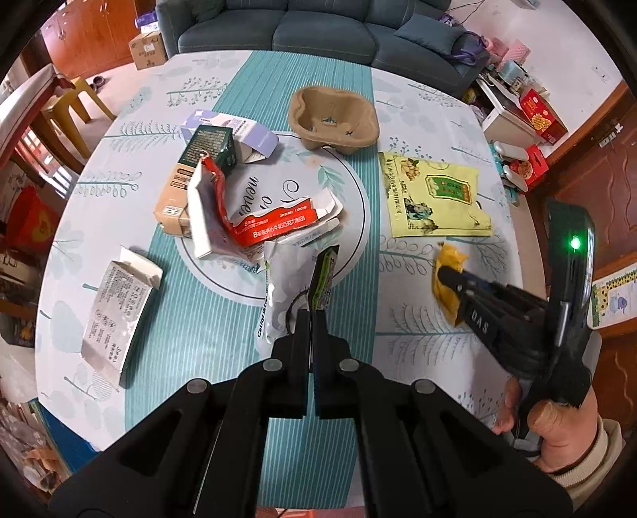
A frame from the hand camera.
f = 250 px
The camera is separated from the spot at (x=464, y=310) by 142 millimetres.
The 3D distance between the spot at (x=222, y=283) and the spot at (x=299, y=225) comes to 87 millimetres.
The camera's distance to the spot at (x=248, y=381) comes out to 68 millimetres.
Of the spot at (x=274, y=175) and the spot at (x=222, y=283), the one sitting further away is the spot at (x=274, y=175).
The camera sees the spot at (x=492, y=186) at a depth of 313 millimetres.
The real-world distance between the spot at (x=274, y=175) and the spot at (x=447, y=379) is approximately 288 millimetres.
